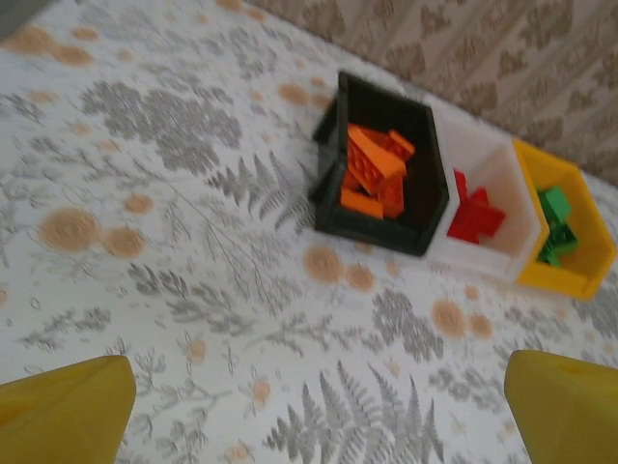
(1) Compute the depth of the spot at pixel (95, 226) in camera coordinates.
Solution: Approximately 30.1 cm
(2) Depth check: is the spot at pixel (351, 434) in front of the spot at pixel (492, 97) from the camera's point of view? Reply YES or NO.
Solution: YES
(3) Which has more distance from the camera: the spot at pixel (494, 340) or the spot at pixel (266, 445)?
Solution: The spot at pixel (494, 340)
